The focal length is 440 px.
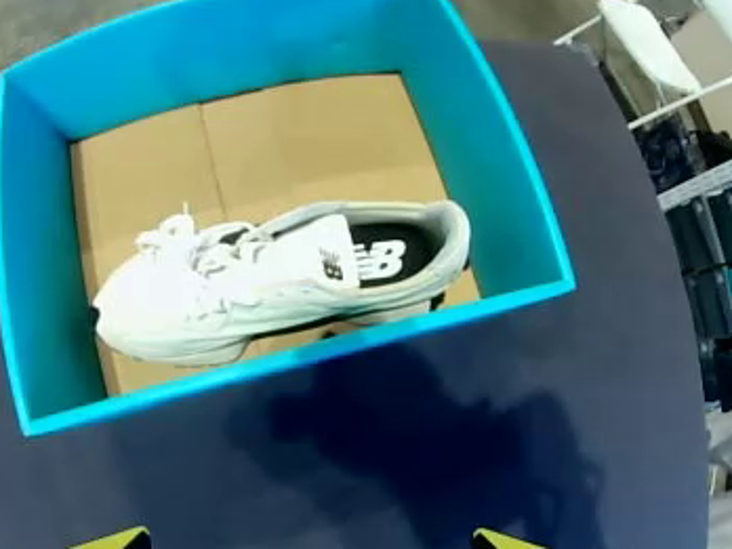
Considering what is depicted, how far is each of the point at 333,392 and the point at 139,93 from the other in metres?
0.337

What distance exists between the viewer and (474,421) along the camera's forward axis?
0.387 metres

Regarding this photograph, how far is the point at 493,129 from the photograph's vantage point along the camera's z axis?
325mm

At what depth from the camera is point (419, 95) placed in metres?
0.426

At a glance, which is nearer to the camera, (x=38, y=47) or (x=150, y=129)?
(x=150, y=129)

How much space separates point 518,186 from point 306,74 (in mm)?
245

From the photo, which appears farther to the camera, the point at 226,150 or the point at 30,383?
the point at 226,150

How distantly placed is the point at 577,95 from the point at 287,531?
24.18 inches

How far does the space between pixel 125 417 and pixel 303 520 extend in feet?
0.612

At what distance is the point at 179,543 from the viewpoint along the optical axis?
0.315 m

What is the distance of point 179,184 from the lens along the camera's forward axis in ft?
1.272

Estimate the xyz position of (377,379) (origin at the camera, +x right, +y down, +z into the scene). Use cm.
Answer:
(1.1, 9.2, 38.0)

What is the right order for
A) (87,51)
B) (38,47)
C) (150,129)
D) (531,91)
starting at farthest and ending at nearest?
(38,47)
(531,91)
(150,129)
(87,51)

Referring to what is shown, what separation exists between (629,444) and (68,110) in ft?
2.222

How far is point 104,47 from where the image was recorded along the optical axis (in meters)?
0.289

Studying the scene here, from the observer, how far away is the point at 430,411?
382 millimetres

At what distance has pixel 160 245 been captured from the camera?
286mm

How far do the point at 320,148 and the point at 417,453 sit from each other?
29.9 centimetres

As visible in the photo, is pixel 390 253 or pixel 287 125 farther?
pixel 287 125

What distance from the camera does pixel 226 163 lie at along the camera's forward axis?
40.0 cm

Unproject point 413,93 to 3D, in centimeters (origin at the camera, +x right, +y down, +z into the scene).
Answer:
(5.2, -19.2, 43.8)

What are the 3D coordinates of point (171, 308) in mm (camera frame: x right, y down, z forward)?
(-134, 19, 285)

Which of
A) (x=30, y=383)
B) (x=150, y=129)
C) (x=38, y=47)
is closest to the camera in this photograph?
(x=30, y=383)
